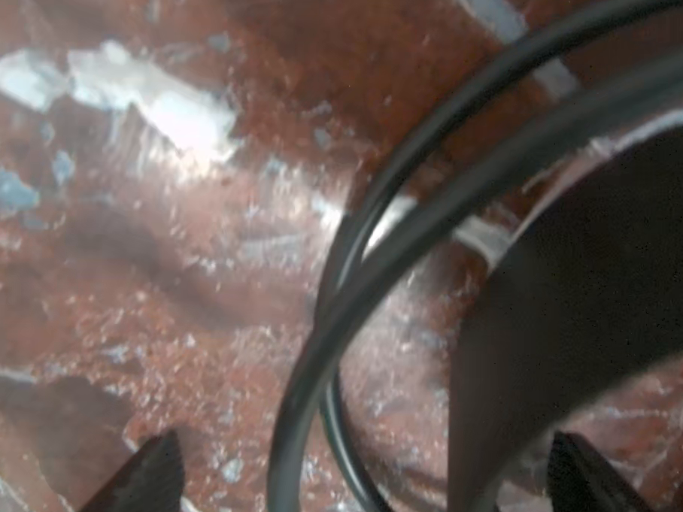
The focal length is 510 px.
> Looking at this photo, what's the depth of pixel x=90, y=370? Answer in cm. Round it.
13
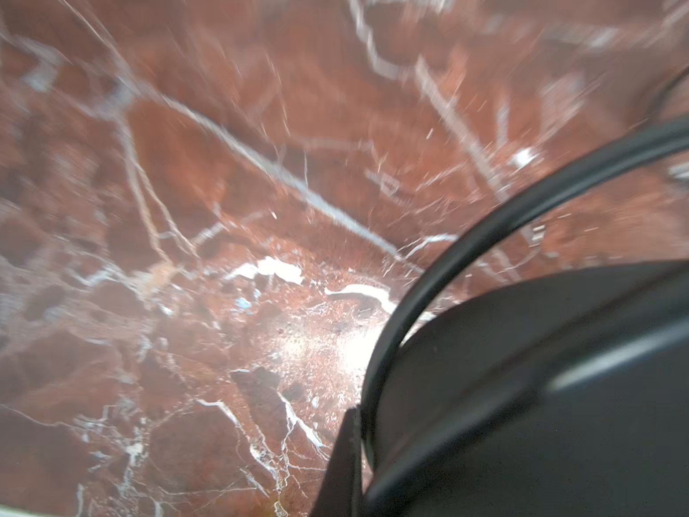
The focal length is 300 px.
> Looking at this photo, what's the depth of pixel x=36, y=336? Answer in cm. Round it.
25
